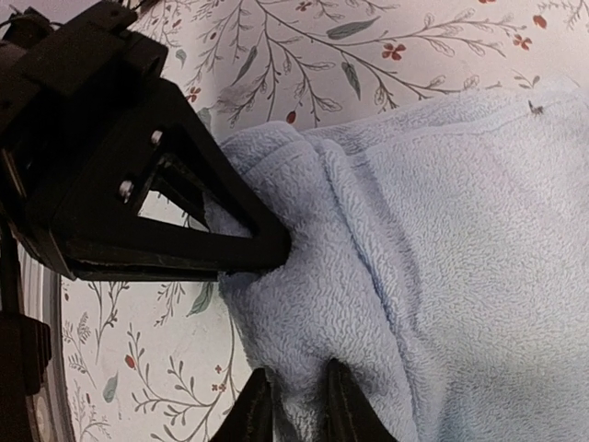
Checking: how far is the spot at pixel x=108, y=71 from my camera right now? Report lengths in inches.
The spot at pixel x=108, y=71 has a depth from the camera of 2.8in.

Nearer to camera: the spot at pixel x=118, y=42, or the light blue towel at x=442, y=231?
Checking the spot at pixel x=118, y=42 against the light blue towel at x=442, y=231, the one with less depth is the spot at pixel x=118, y=42.

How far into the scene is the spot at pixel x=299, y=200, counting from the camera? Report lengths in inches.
The z-distance from the camera to the spot at pixel x=299, y=200 is 4.9in.

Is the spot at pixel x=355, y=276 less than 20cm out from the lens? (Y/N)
Y

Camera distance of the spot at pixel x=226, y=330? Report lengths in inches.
The spot at pixel x=226, y=330 has a depth from the camera of 5.7in.

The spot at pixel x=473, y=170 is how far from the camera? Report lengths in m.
Relative to the camera, the spot at pixel x=473, y=170 sits at a depth of 0.109m.

